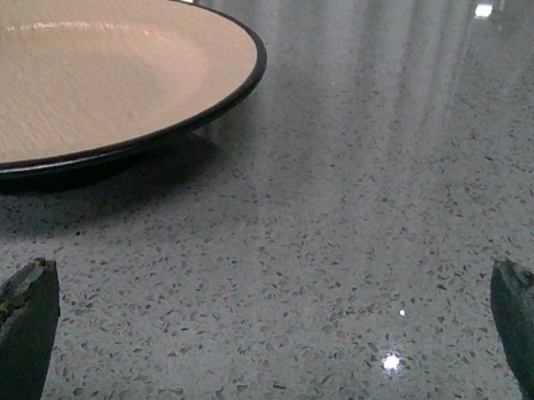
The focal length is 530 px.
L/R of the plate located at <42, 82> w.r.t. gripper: Left
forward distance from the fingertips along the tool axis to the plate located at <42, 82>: 203mm
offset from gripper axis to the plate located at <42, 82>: 109mm to the left, 44mm down
